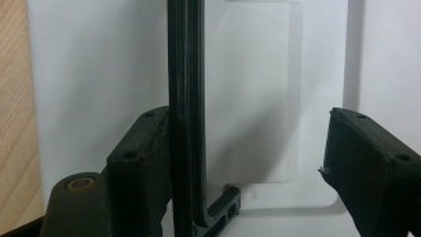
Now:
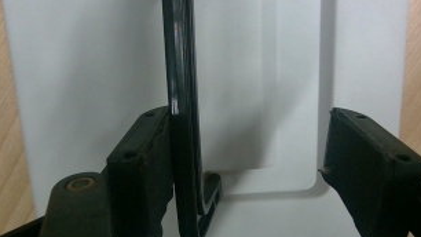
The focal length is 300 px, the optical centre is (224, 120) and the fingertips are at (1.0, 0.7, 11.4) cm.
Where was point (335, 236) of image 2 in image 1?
out of view
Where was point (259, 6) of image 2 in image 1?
[286, 17]
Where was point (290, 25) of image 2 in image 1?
[317, 37]
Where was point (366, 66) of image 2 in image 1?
[392, 80]
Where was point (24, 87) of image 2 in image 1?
[42, 91]
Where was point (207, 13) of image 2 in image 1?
[233, 21]
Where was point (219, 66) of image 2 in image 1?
[242, 74]
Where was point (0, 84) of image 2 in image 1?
[15, 88]
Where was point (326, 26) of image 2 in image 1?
[353, 39]
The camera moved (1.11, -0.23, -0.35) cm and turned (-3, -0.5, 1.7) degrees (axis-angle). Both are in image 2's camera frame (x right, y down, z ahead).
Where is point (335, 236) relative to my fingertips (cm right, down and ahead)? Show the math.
Same point in image 1: out of view, so can't triangulate
Depth ≈ 14.9 cm
Right of the camera = (x - centre x) × depth / focal length = (335 - 224) × 14.9 / 300 = 5.5 cm
Down from the camera = (y - centre y) × depth / focal length = (236 - 120) × 14.9 / 300 = 5.8 cm
From the fingertips = (right, down, depth) - fingertips = (5.5, 5.8, 14.9) - (1.0, 0.7, 11.4) = (4.5, 5.1, 3.5) cm
Between the fingers? no
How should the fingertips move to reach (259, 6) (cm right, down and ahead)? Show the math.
Same point in image 1: (286, 17)
Lens distortion: small
Without the rotation = (286, 17) rotated by (3, 0.5, -1.7) degrees = (287, -3)
Disparity in x = 287 - 259 = 28 px
Pixels from centre = 287 - 224 = 63 px
Depth = (focal length × move right - pixels from centre × move ahead) / disparity = (300 × 1.11 - 63 × (-0.35)) / 28 = (333 - (-22.05)) / 28 = 355.05 / 28 = 12.7 cm
Right of the camera = (x - centre x) × depth / focal length = (259 - 224) × 12.7 / 300 = 1.5 cm
Down from the camera = (y - centre y) × depth / focal length = (6 - 120) × 12.7 / 300 = -4.8 cm
From the fingertips = (right, down, depth) - fingertips = (1.5, -4.8, 12.7) - (1.0, 0.7, 11.4) = (0.5, -5.5, 1.3) cm
Between the fingers? no
